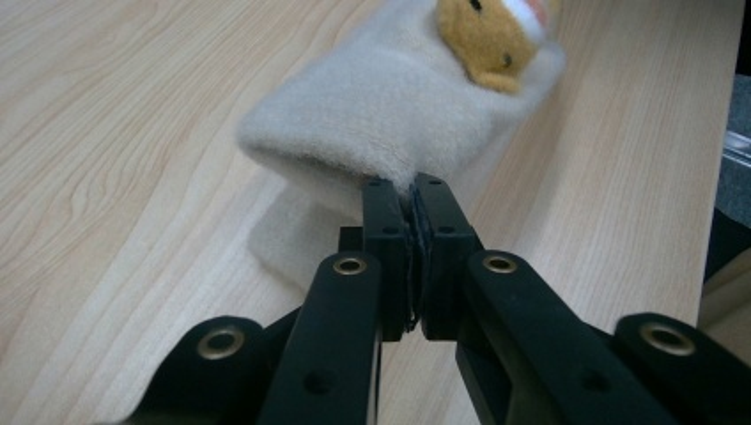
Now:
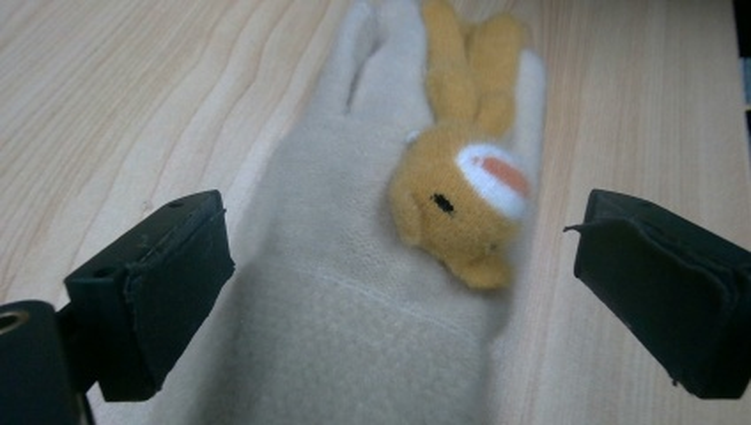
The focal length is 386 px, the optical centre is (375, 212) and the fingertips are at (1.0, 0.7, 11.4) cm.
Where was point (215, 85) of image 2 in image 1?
[301, 56]
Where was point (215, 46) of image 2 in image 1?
[304, 29]
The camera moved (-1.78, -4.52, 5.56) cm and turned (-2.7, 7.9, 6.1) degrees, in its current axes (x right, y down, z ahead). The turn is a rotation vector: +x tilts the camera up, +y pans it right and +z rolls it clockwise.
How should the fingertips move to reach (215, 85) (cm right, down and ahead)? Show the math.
Same point in image 1: (301, 56)
Lens distortion: small
Without the rotation = (301, 56) rotated by (2.7, -7.9, -6.1) degrees = (223, 40)
Disparity in y = 40 - 85 = -45 px
Pixels from centre = 40 - 212 = -172 px
Depth = (focal length * move down - pixels from centre * move ahead) / disparity = (386 * (-4.52) - (-172) * 5.56) / (-45) = (-1744.72 - (-956.32)) / (-45) = -788.4 / (-45) = 17.5 cm
Right of the camera = (x - centre x) * depth / focal length = (215 - 375) * 17.5 / 386 = -7.3 cm
Down from the camera = (y - centre y) * depth / focal length = (85 - 212) * 17.5 / 386 = -5.8 cm
From the fingertips = (right, down, depth) - fingertips = (-7.3, -5.8, 17.5) - (1.0, 0.7, 11.4) = (-8.3, -6.5, 6.1) cm
Between the fingers? no
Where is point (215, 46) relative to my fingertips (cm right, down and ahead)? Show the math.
Same point in image 1: (304, 29)
Lens distortion: small
Without the rotation = (304, 29) rotated by (2.7, -7.9, -6.1) degrees = (223, 10)
Disparity in y = 10 - 46 = -36 px
Pixels from centre = 10 - 212 = -202 px
Depth = (focal length * move down - pixels from centre * move ahead) / disparity = (386 * (-4.52) - (-202) * 5.56) / (-36) = (-1744.72 - (-1123.12)) / (-36) = -621.6 / (-36) = 17.3 cm
Right of the camera = (x - centre x) * depth / focal length = (215 - 375) * 17.3 / 386 = -7.2 cm
Down from the camera = (y - centre y) * depth / focal length = (46 - 212) * 17.3 / 386 = -7.4 cm
From the fingertips = (right, down, depth) - fingertips = (-7.2, -7.4, 17.3) - (1.0, 0.7, 11.4) = (-8.2, -8.1, 5.9) cm
Between the fingers? no
